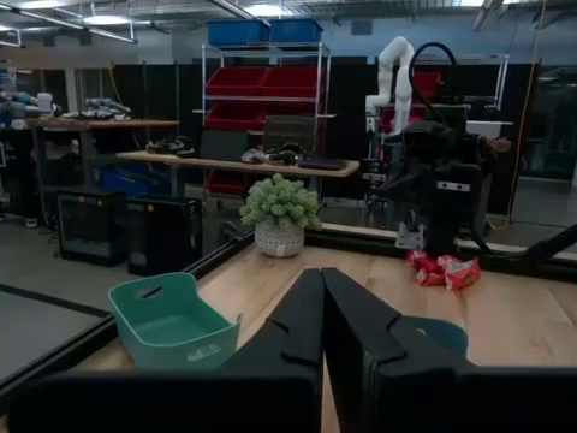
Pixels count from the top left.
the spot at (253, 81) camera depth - 150.3 in
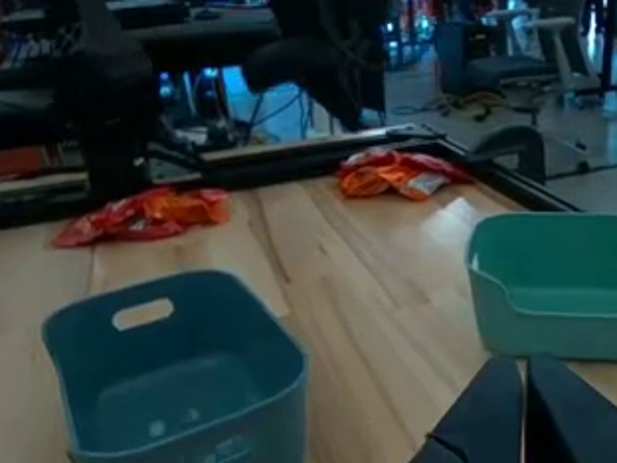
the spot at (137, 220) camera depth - 25.5 in
